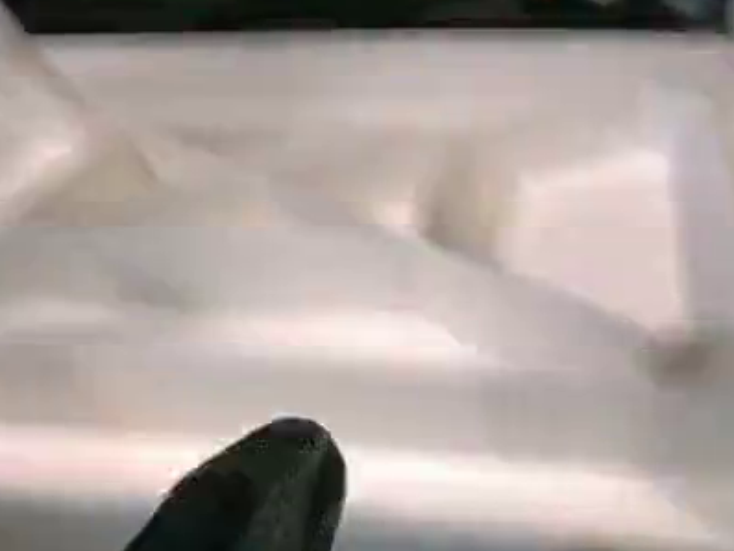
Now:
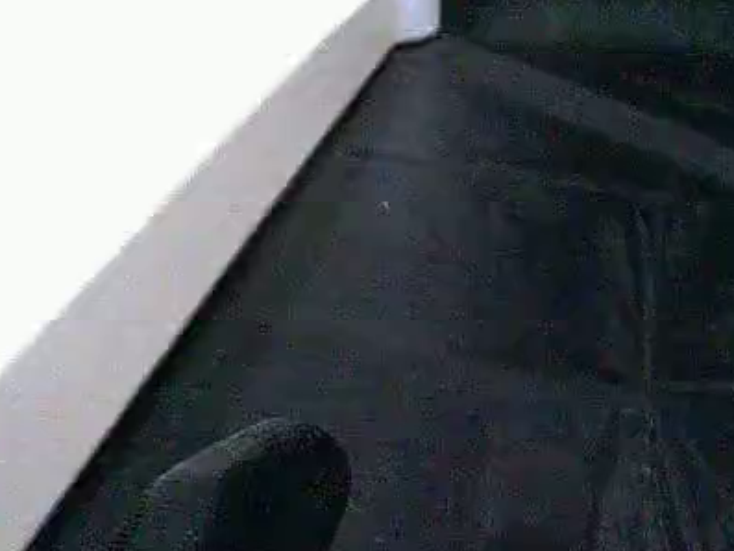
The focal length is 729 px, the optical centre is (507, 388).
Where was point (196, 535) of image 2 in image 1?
on the gripper
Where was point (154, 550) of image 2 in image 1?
on the gripper
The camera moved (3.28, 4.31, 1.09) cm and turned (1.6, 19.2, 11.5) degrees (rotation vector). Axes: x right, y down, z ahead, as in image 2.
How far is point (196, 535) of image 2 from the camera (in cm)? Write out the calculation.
Match in image 1: it moves with the camera, so can't triangulate
Depth by eye ≈ 7.3 cm
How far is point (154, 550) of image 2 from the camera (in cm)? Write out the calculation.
Match in image 1: it moves with the camera, so can't triangulate
Depth by eye ≈ 7.1 cm
